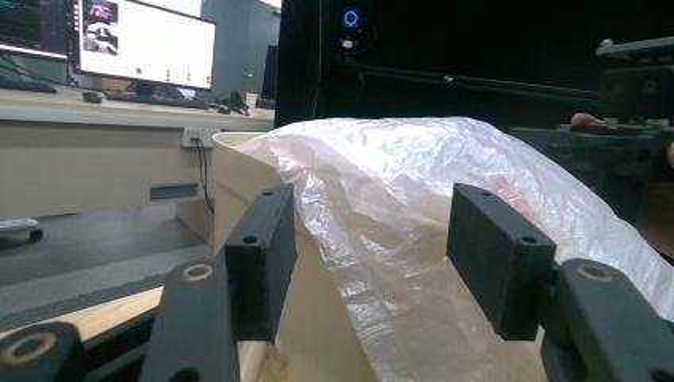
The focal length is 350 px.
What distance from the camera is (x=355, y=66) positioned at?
152.0 centimetres

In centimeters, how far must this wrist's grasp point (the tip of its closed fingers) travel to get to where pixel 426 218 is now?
2.3

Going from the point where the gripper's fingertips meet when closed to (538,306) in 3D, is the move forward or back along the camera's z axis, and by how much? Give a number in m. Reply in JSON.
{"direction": "back", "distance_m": 0.038}

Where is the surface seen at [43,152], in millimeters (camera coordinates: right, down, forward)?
(-1030, -136, 1197)

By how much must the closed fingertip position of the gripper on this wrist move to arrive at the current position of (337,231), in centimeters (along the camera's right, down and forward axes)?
(-1.0, 0.7, 1.4)

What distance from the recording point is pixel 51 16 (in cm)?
138.6

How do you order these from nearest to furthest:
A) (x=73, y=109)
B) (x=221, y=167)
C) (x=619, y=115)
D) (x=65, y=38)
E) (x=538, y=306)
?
(x=538, y=306) < (x=221, y=167) < (x=619, y=115) < (x=73, y=109) < (x=65, y=38)

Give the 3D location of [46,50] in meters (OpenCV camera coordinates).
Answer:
(-1.196, -0.578, 1.407)

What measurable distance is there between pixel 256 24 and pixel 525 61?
14.918 feet

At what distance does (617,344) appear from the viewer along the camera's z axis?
0.051 meters

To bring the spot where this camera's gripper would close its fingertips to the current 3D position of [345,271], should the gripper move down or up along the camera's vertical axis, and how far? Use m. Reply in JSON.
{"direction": "down", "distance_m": 0.020}

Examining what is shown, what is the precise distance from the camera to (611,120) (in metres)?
0.244

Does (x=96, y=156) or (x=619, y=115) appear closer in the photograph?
(x=619, y=115)

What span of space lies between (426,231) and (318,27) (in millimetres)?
1520

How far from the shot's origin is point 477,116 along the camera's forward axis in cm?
121.6

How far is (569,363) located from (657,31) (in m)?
1.275

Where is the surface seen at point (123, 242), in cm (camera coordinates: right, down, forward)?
(-112.2, 27.0, 179.0)

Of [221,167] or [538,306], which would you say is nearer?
[538,306]

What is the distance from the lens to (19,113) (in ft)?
3.625

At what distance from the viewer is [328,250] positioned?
0.122 metres

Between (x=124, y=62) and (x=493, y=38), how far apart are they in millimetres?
1578

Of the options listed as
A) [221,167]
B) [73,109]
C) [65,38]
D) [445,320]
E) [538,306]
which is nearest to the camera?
[538,306]

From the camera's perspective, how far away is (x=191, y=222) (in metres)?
2.035

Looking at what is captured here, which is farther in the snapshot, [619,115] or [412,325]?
[619,115]

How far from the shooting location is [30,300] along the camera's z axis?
1290 mm

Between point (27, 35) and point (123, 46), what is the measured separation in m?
0.322

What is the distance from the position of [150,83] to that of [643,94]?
191.5cm
